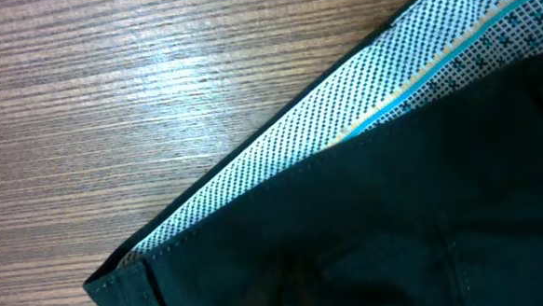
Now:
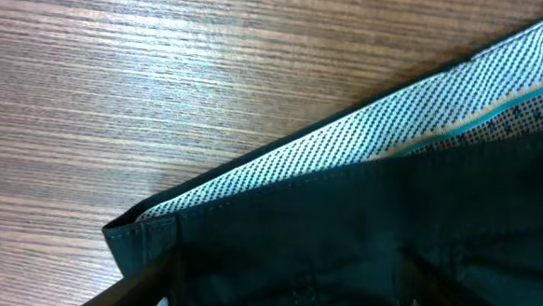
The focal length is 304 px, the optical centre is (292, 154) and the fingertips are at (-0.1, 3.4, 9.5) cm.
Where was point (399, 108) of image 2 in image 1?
[334, 93]
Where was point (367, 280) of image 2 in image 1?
[356, 270]
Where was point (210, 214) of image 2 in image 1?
[178, 248]
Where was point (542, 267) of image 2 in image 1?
[539, 218]
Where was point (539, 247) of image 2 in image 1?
[529, 198]
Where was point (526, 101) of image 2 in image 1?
[464, 50]
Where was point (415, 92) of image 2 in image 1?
[345, 74]
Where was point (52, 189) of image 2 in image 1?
[55, 248]
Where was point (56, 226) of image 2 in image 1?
[67, 279]
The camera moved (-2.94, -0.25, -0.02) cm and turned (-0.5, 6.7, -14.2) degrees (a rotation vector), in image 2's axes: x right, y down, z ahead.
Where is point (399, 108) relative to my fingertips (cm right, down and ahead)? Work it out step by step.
In image 1: (334, 93)
Lens distortion: small
With the camera's turn undone = (334, 93) rotated by (0.5, -6.7, 14.2) degrees = (312, 99)
Parallax in x = 312 - 399 = -87 px
Pixels from centre = 312 - 292 = 20 px
Depth = (focal length × move right - pixels from centre × move ahead) / parallax = (304 × (-2.94) - 20 × (-0.02)) / (-87) = (-893.76 - (-0.4)) / (-87) = -893.36 / (-87) = 10.3 cm
Right of the camera = (x - centre x) × depth / focal length = (399 - 292) × 10.3 / 304 = 3.6 cm
Down from the camera = (y - centre y) × depth / focal length = (108 - 154) × 10.3 / 304 = -1.6 cm
Offset = (right, down, depth) - fingertips = (3.6, -1.6, 10.3) - (-0.1, 3.4, 9.5) = (3.7, -5.0, 0.8) cm
Between the fingers? no
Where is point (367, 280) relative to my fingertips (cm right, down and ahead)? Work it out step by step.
In image 1: (356, 270)
Lens distortion: small
With the camera's turn undone = (356, 270) rotated by (0.5, -6.7, 14.2) degrees = (290, 273)
Parallax in x = 290 - 367 = -77 px
Pixels from centre = 290 - 292 = -2 px
Depth = (focal length × move right - pixels from centre × move ahead) / parallax = (304 × (-2.94) - (-2) × (-0.02)) / (-77) = (-893.76 - 0.04) / (-77) = -893.8 / (-77) = 11.6 cm
Right of the camera = (x - centre x) × depth / focal length = (367 - 292) × 11.6 / 304 = 2.9 cm
Down from the camera = (y - centre y) × depth / focal length = (280 - 154) × 11.6 / 304 = 4.8 cm
Offset = (right, down, depth) - fingertips = (2.9, 4.8, 11.6) - (-0.1, 3.4, 9.5) = (3.0, 1.4, 2.1) cm
Between the fingers? no
